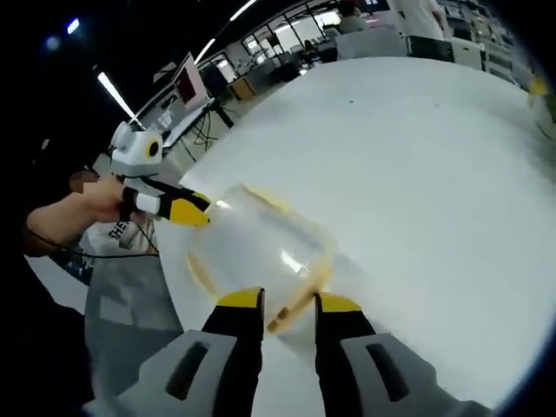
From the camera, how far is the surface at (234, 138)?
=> 58.5 centimeters
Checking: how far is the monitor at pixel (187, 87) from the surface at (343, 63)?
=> 76.9 centimeters
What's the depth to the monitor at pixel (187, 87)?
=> 62.1 centimeters
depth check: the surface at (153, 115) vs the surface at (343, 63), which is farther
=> The surface at (153, 115)
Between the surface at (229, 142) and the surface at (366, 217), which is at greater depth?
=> The surface at (229, 142)
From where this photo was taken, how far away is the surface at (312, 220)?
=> 23.9 centimeters
